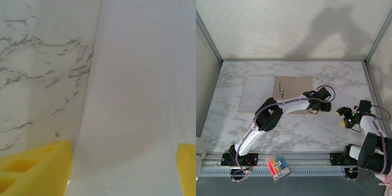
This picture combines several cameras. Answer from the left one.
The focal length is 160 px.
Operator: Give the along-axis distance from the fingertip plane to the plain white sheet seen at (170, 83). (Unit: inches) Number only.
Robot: 1.4
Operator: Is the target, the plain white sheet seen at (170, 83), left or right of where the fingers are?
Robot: right
